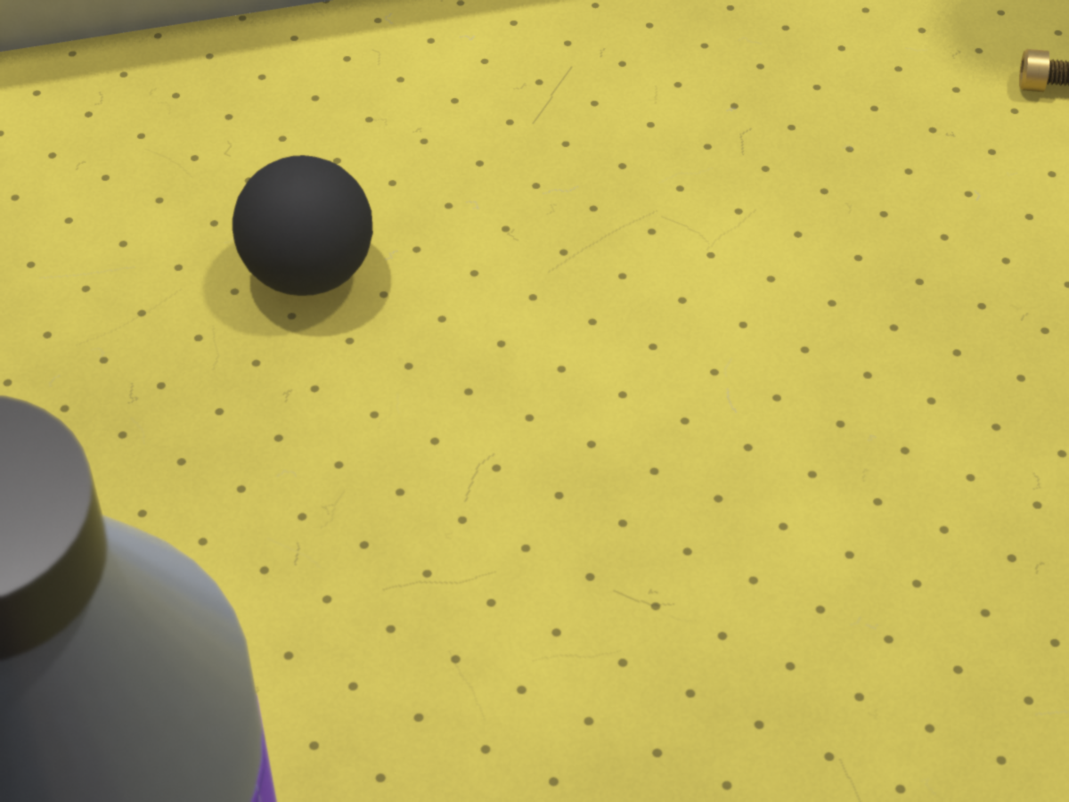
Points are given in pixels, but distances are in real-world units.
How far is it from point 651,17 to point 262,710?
19.8 centimetres

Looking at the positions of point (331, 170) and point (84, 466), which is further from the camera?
point (331, 170)

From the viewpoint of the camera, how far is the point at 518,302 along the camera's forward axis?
490mm

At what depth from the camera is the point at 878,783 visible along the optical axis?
0.42 meters

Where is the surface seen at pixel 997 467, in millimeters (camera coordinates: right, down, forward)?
(92, 13, 465)

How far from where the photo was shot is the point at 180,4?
21.05 inches

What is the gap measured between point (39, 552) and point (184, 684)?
0.122 feet

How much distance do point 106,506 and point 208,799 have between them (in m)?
0.17

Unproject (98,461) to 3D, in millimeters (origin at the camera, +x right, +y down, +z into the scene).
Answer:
(-87, 12, 465)

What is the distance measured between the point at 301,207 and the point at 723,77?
0.11 metres

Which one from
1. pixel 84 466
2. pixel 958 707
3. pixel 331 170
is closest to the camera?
pixel 84 466

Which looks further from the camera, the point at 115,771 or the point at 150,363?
the point at 150,363

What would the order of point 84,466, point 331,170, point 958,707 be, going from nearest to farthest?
1. point 84,466
2. point 958,707
3. point 331,170

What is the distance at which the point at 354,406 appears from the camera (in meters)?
0.47

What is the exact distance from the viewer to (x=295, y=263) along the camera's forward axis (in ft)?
1.55

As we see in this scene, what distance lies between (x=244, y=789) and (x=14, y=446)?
0.209ft

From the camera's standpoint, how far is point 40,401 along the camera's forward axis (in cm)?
47.4

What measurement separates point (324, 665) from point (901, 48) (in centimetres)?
20.4

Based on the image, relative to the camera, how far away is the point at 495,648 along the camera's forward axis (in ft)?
1.44

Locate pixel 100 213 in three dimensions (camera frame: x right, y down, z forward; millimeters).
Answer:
(-94, -41, 504)

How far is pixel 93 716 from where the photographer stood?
286 mm

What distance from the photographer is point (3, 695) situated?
0.918 ft

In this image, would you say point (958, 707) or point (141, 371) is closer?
point (958, 707)
